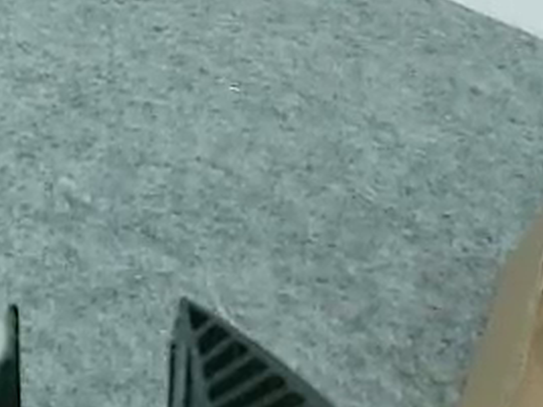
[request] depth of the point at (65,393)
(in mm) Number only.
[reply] 287
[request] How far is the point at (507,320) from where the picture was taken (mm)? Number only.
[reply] 340
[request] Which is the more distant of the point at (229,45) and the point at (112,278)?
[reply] point at (229,45)
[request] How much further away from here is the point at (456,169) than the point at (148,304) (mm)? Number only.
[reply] 103
